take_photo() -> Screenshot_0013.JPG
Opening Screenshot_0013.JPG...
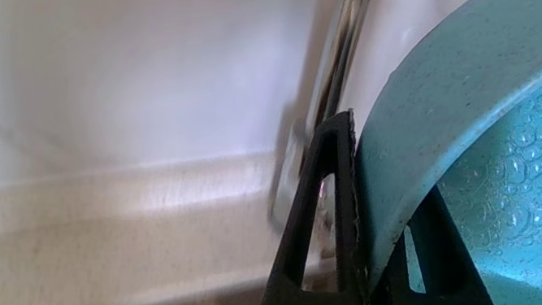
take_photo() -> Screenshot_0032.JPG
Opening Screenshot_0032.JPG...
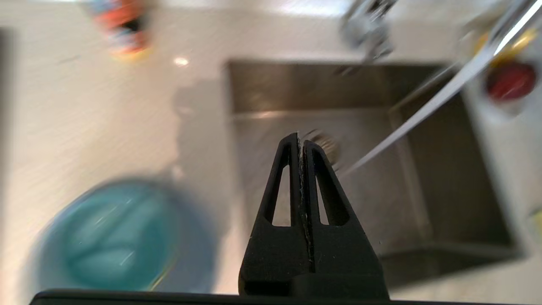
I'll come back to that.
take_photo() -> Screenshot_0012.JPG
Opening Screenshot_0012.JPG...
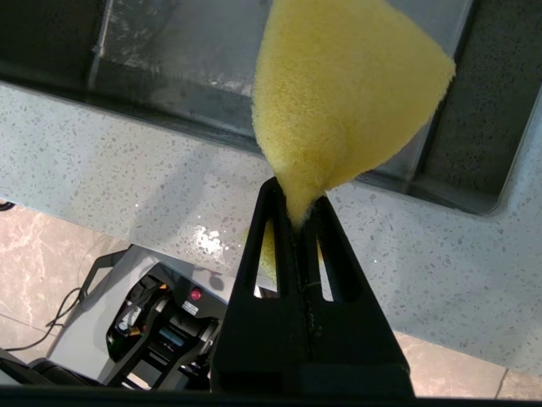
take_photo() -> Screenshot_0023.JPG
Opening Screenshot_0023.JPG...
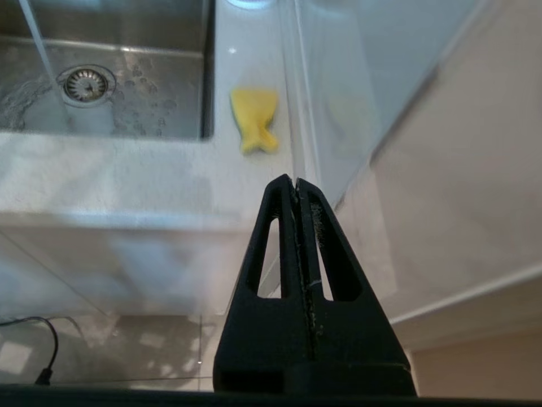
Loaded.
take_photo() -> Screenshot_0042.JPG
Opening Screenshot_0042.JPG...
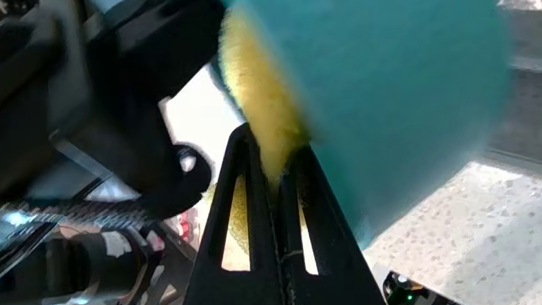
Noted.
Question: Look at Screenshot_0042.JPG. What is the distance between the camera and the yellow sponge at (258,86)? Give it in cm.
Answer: About 10.3 cm.

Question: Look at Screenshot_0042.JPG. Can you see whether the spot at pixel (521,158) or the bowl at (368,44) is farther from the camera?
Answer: The spot at pixel (521,158) is deeper.

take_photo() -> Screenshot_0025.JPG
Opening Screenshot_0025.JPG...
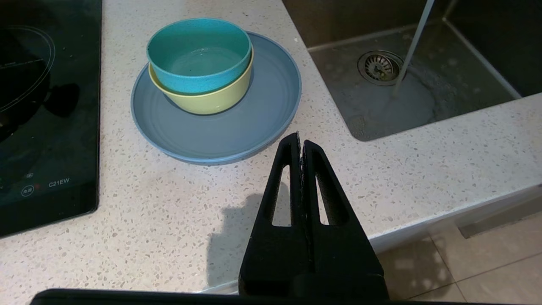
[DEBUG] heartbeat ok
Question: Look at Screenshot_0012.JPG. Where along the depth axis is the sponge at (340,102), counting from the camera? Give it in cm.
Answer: The depth is 10.3 cm.

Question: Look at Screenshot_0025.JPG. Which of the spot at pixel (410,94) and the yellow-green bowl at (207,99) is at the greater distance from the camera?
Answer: The spot at pixel (410,94), it's more distant.

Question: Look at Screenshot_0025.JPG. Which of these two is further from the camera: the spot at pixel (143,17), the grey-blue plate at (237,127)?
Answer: The spot at pixel (143,17) is deeper.

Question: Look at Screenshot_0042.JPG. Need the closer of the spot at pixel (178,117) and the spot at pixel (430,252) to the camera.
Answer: The spot at pixel (430,252) is closer.

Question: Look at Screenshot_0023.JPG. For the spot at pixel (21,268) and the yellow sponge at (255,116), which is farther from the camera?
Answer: That's the spot at pixel (21,268).

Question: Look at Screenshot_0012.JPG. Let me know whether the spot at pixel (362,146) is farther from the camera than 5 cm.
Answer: Yes.

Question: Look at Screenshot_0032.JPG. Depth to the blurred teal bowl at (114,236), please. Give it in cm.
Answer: I'd estimate 31.9 cm.

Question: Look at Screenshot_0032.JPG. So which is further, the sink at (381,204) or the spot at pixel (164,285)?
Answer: The sink at (381,204) is the farther one.

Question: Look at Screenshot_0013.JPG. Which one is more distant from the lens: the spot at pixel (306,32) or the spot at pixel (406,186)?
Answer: Probably the spot at pixel (306,32).

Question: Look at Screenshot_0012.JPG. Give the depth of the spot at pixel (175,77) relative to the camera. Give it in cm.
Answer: Close to 51.7 cm.

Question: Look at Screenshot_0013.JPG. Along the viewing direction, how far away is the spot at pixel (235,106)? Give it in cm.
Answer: Close to 48.0 cm.

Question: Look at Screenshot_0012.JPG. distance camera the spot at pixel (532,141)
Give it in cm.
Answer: I'd say 26.4 cm.

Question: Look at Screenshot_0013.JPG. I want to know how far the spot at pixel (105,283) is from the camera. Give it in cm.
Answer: Estimated at 44.6 cm.

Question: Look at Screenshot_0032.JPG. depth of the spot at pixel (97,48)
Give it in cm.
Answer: Its depth is about 39.8 cm.

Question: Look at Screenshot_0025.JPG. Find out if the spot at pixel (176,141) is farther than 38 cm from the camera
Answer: No.

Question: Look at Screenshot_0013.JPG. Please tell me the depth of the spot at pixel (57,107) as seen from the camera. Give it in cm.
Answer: Approximately 42.4 cm.

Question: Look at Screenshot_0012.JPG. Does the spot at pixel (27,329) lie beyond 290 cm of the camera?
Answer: No.

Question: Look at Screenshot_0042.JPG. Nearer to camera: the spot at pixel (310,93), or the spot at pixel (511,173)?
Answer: The nearer one is the spot at pixel (310,93).

